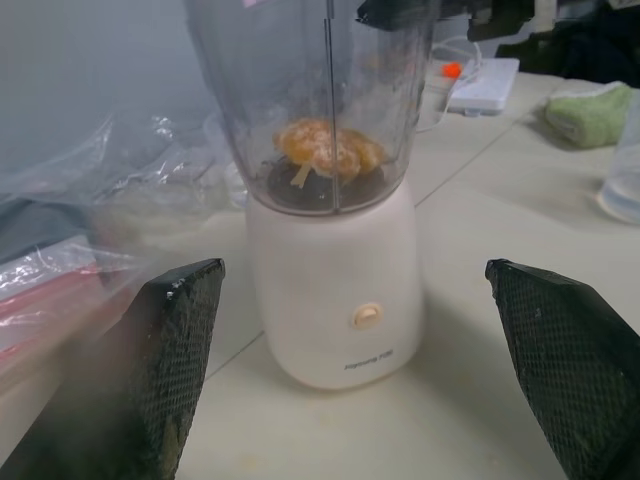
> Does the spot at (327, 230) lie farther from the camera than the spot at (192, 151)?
No
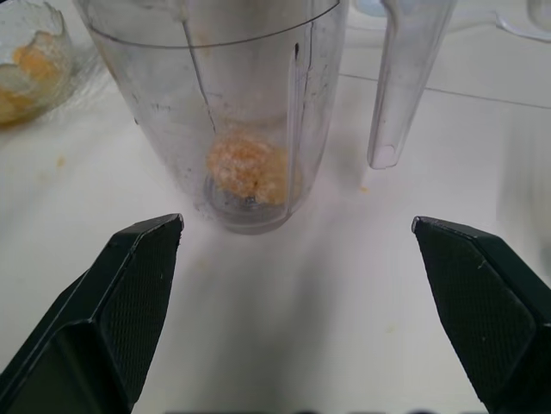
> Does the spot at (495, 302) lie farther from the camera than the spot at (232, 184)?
No
